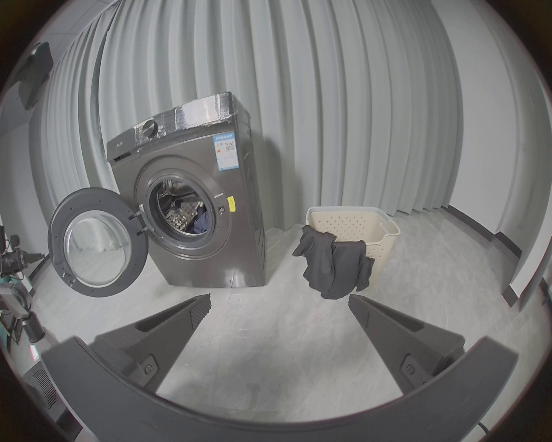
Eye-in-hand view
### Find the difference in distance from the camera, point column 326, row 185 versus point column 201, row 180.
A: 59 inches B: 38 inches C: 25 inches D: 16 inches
C

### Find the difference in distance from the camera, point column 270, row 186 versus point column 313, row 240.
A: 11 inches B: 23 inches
B

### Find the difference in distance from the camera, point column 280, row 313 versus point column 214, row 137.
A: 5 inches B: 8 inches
B

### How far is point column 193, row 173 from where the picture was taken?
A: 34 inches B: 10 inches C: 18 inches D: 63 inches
C

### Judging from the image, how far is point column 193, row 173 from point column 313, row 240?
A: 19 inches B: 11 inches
A

